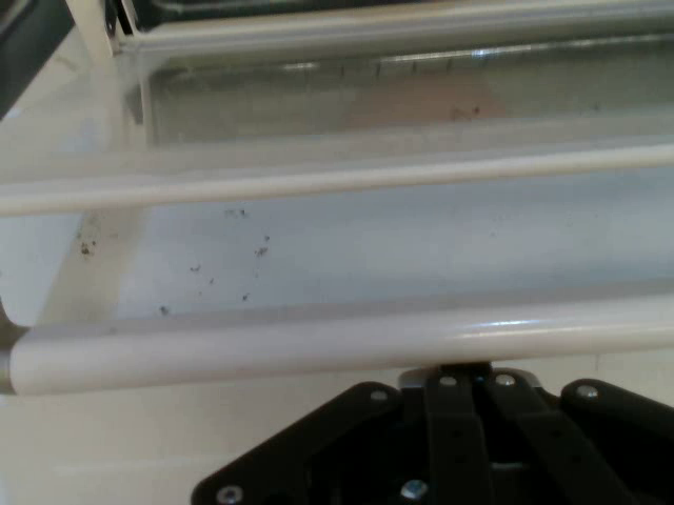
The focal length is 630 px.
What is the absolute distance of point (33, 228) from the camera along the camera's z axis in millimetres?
361

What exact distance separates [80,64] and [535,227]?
32.5 cm

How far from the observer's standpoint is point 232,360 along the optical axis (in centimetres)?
15.6

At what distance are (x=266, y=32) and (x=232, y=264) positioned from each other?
0.142 metres

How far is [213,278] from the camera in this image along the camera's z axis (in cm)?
33.3

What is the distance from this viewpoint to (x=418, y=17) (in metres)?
0.375

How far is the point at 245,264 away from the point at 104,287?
0.242 ft

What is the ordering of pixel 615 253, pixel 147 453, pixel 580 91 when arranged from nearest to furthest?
pixel 147 453 → pixel 615 253 → pixel 580 91

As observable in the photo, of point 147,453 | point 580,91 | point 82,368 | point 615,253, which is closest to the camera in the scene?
point 82,368

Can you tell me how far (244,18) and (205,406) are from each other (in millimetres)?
233

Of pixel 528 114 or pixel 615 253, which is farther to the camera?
pixel 528 114

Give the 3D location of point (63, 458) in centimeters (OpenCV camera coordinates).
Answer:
(-12.0, 9.1, 28.2)

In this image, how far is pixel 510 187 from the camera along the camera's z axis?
13.98 inches

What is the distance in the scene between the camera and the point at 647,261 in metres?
0.322

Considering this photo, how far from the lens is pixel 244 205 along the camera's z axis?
36.1 centimetres

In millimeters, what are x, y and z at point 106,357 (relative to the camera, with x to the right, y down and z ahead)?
(-56, 26, 157)

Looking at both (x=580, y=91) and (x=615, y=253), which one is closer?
(x=615, y=253)

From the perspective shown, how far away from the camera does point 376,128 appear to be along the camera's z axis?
1.258ft

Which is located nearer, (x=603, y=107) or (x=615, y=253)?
(x=615, y=253)

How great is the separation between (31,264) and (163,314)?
0.277ft

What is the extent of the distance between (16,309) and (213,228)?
0.107 m

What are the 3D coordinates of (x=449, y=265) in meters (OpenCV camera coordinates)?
(0.057, 0.007, 0.328)

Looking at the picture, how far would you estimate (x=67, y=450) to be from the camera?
284 millimetres
